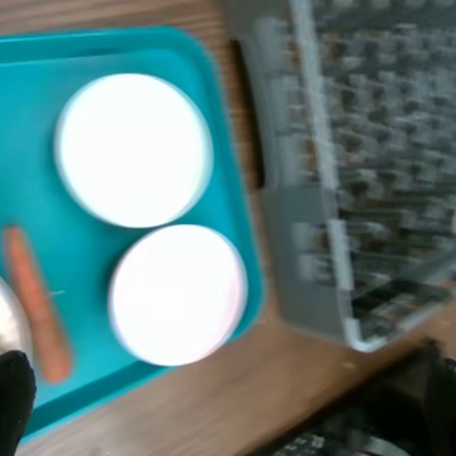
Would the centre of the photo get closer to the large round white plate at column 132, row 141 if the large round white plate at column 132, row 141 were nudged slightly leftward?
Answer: no
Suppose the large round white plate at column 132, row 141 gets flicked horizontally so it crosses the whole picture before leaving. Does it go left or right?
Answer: right
